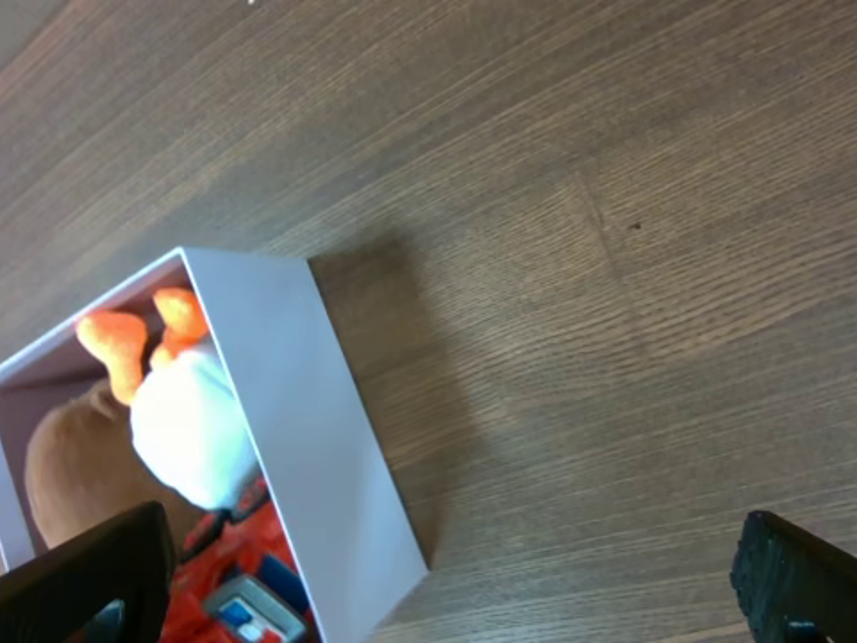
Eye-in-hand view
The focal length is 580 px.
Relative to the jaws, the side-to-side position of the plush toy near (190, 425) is 13.6 centimeters left.
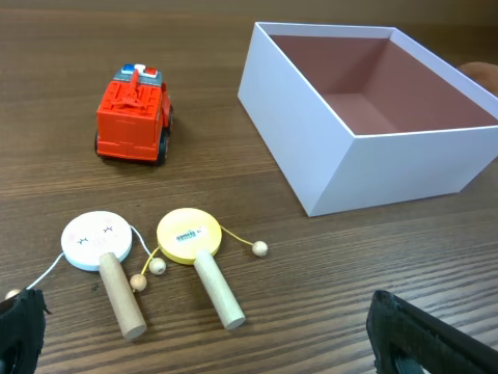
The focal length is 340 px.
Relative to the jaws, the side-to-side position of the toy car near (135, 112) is 5.6 centimeters left.
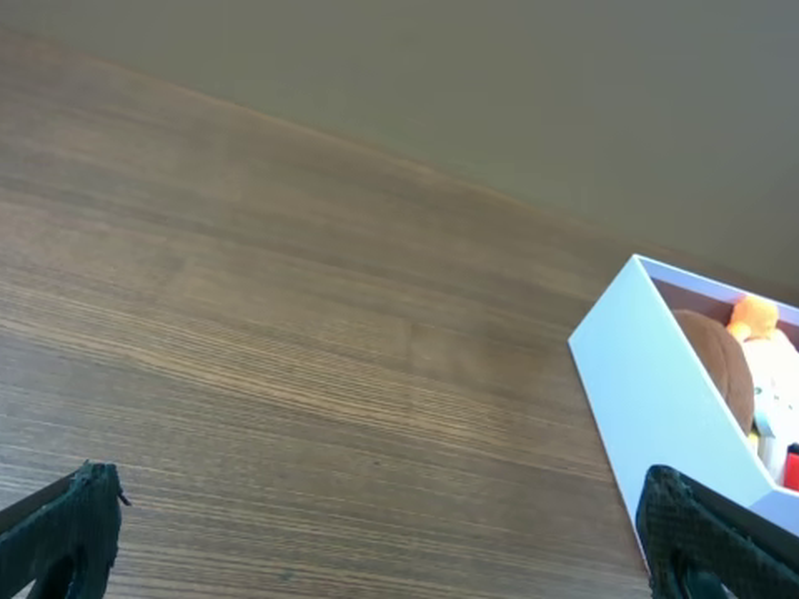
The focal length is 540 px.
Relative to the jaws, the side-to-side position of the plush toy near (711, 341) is 20.6 centimeters right.
